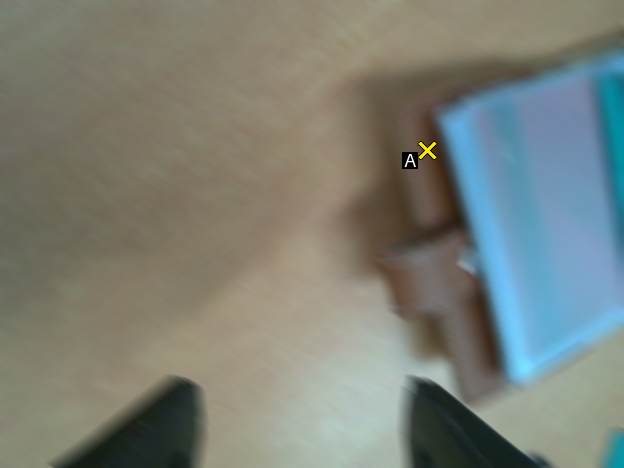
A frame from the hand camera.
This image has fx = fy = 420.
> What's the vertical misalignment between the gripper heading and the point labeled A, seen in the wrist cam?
The point labeled A is 2 inches up.
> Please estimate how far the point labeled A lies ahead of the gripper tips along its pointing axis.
Close to 2 inches.
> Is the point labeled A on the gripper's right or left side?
My answer: right.
